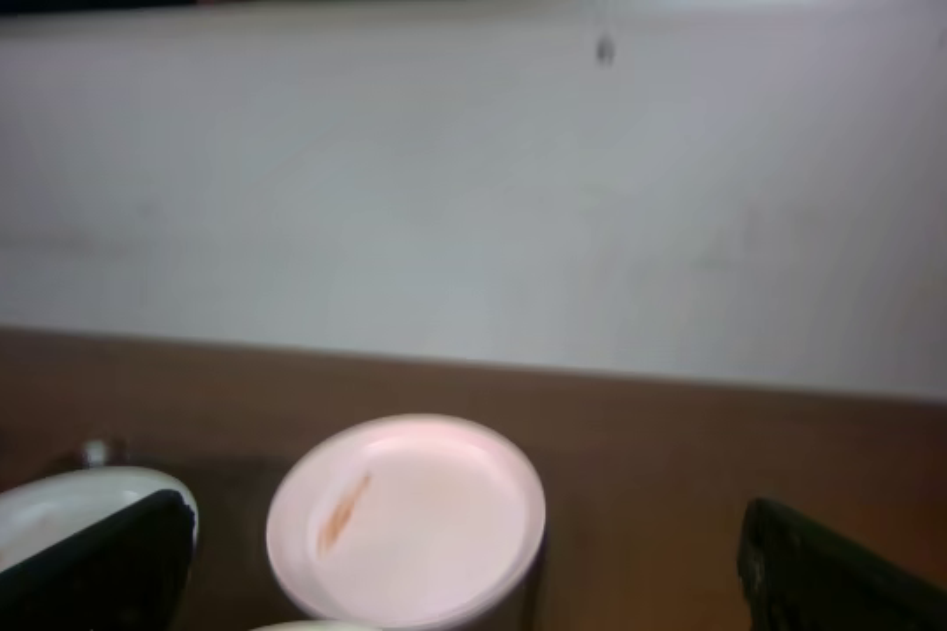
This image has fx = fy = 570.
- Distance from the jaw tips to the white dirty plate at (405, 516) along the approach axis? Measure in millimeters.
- 248 mm
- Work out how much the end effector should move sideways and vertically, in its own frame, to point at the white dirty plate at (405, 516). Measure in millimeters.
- 43 mm to the left, 240 mm down
